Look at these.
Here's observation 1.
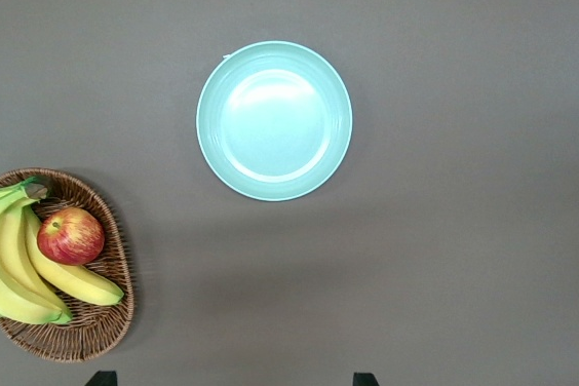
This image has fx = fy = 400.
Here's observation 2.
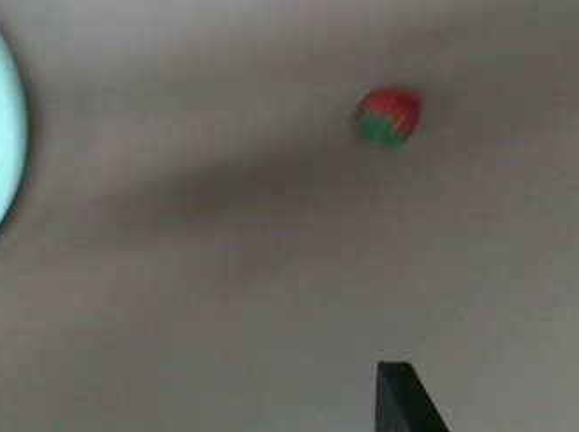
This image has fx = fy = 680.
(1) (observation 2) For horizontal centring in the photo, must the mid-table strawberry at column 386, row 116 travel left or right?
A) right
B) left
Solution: B
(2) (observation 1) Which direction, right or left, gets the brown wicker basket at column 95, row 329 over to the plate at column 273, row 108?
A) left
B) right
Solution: B
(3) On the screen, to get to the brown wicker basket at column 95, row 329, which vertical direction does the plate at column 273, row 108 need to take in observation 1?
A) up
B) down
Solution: B
